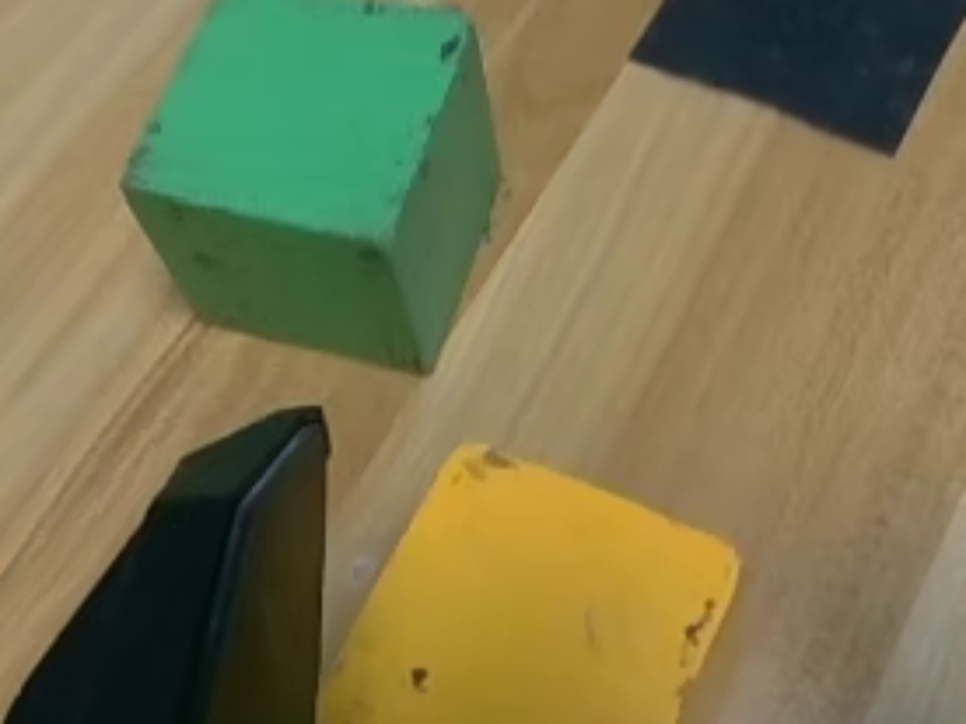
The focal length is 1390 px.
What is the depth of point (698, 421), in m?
0.209
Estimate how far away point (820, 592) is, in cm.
19.5
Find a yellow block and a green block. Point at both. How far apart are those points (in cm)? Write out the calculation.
Yellow block: pixel (533, 631), depth ≈ 16.0 cm
Green block: pixel (316, 159), depth ≈ 18.9 cm
Gap across the image ≈ 6.6 cm
Depth gap = 18.9 - 16.0 = 2.9 cm
Total distance = √(gap across the image² + depth gap²) = √(6.6² + 2.9²) = 7.2 cm
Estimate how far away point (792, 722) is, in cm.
18.7
